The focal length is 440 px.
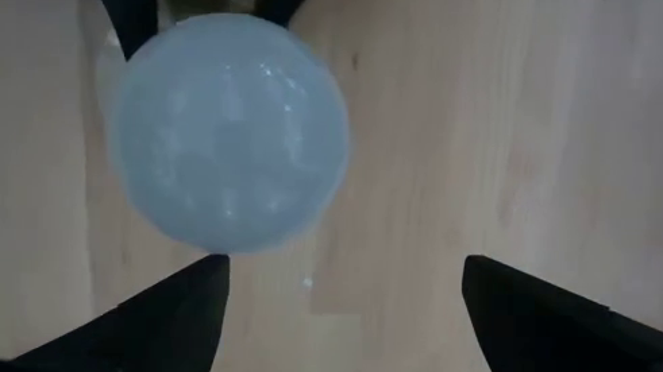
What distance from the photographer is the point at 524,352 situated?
8.1 centimetres

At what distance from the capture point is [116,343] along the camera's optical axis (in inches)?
2.41

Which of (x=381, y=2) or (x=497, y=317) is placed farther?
(x=381, y=2)

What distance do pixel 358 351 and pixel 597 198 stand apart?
0.21 m

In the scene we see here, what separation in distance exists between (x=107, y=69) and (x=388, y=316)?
23.2cm

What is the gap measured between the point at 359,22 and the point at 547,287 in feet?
0.67

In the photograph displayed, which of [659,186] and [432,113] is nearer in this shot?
[432,113]

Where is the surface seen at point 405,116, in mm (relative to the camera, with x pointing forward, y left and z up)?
(276, -45, 43)

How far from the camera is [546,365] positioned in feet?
0.25

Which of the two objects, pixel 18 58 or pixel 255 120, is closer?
pixel 255 120

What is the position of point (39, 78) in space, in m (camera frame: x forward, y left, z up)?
(0.215, 0.151, 0.056)

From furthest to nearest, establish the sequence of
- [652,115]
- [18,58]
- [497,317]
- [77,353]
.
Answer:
[652,115], [18,58], [497,317], [77,353]

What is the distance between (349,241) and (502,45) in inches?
6.16

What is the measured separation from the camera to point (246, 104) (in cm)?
12.0

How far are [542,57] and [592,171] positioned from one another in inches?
3.74

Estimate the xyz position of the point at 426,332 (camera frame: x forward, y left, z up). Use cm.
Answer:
(31.5, -6.6, -10.4)

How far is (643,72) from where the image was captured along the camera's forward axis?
31.7 centimetres

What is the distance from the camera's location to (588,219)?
33.5cm

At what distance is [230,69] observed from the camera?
0.12 m

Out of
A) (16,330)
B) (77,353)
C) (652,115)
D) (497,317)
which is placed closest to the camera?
(77,353)

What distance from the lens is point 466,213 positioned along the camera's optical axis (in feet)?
1.00

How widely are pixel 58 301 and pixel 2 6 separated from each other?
160 mm

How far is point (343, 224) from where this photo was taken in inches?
11.02
